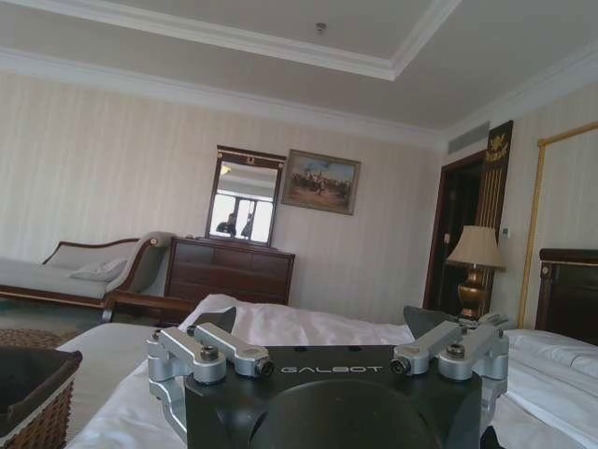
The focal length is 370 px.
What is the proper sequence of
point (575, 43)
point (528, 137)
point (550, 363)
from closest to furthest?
1. point (550, 363)
2. point (575, 43)
3. point (528, 137)

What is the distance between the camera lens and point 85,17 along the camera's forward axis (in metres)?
2.834

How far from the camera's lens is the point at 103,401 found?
102.1 centimetres

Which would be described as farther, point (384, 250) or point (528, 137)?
point (384, 250)

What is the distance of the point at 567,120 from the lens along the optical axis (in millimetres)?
2459

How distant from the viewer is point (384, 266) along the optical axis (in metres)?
4.069

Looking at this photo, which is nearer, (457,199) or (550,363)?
(550,363)

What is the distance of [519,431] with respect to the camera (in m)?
0.848

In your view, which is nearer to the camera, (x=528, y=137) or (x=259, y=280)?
(x=528, y=137)

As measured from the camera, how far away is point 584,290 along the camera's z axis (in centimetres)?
208.9

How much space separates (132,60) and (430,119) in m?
3.037

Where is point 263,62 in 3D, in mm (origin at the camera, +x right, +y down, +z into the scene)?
(-318, -1441, 3176)

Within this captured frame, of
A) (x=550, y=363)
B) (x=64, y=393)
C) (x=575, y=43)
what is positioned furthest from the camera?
(x=575, y=43)

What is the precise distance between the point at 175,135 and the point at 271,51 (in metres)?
1.460

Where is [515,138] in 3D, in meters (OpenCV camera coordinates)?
(1.735, -0.729, 2.964)

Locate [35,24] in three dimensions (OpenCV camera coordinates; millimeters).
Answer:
(-2232, -1720, 3087)

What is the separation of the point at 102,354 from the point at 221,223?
2545 mm

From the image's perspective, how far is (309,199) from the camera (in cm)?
399.6

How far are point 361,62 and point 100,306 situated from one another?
294.0 centimetres

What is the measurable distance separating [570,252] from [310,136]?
2.641 meters

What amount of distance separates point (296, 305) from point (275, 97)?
7.255 ft

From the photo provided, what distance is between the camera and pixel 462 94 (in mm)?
3230

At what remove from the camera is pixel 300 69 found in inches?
126.65
